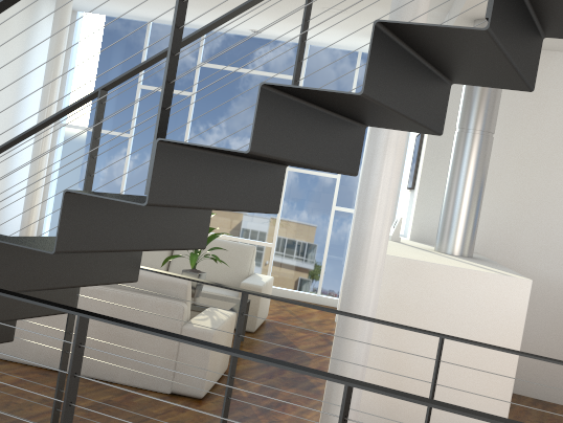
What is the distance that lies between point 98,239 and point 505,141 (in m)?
4.15

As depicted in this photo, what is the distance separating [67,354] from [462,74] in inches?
71.6

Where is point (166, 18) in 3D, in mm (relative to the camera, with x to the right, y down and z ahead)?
(-1063, -1792, 8530)

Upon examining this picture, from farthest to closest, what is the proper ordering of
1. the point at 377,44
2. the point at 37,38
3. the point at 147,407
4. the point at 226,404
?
the point at 37,38
the point at 147,407
the point at 226,404
the point at 377,44

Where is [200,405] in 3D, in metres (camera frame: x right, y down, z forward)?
(-0.38, 0.91, 4.35)

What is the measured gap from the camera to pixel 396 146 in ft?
12.1

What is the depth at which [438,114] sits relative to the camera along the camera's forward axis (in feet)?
9.32

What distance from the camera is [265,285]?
673cm

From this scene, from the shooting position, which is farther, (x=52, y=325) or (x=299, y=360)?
(x=299, y=360)

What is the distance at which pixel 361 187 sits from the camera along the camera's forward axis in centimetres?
374

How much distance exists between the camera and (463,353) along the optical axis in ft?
14.4

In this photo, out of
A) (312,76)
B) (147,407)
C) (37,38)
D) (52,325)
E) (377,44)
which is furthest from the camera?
(312,76)

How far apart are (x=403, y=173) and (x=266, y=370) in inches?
144

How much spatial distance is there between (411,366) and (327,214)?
4.52 m

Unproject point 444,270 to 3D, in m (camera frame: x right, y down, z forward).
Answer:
(0.75, 0.27, 4.39)

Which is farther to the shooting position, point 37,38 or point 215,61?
point 215,61

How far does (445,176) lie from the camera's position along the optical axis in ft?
20.6

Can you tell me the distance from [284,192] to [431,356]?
15.1 feet

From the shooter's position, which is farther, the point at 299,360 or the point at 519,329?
the point at 299,360

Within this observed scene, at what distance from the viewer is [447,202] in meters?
5.44

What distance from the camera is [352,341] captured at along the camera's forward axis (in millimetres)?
3716

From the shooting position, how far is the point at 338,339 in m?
3.75

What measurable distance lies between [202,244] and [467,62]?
3.80 feet
